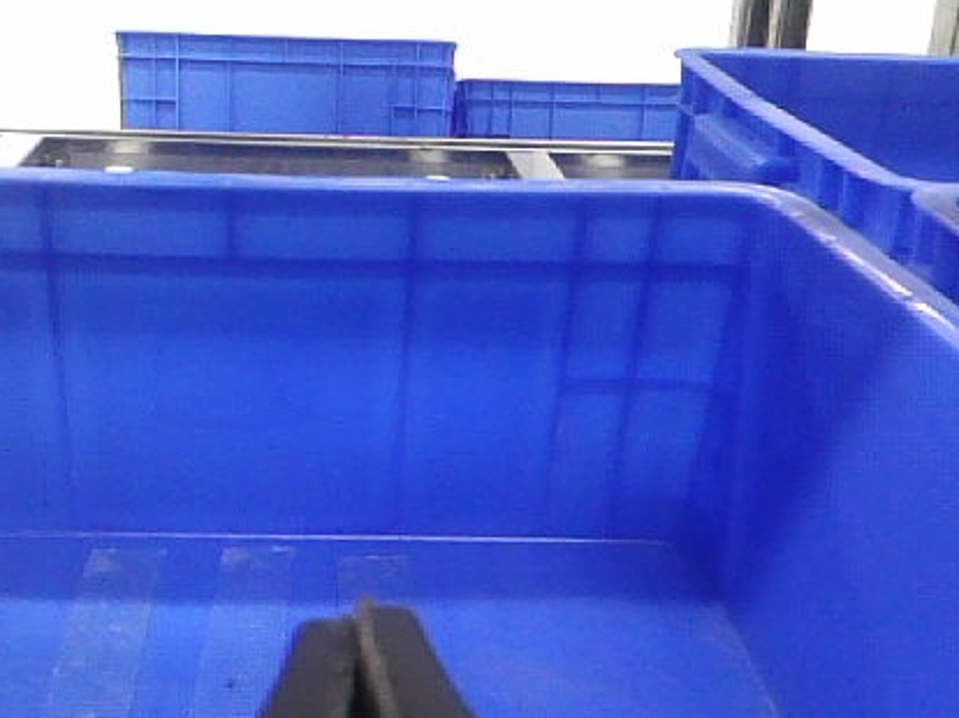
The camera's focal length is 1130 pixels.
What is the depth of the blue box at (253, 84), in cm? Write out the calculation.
True span ≈ 32.7 cm
Endpoints: (122, 80), (451, 90)
Apparent span = √((451 - 122)² + (90 - 80)²) = 329 px
Distance = focal length · true span / apparent span = 1130 · 32.7 / 329 = 112.3 cm
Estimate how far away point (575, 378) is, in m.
0.437
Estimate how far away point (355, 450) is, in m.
0.449
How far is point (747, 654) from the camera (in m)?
0.411
